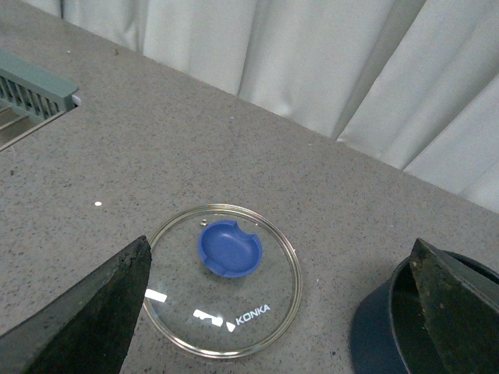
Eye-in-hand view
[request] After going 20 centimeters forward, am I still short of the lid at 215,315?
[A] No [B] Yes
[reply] [A] No
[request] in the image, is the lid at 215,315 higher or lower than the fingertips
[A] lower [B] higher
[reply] [A] lower
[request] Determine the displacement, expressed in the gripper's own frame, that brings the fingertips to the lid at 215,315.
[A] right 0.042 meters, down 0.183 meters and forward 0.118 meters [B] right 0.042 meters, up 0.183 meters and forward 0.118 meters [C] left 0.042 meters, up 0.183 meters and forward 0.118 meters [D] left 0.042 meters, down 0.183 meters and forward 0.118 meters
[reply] [D] left 0.042 meters, down 0.183 meters and forward 0.118 meters
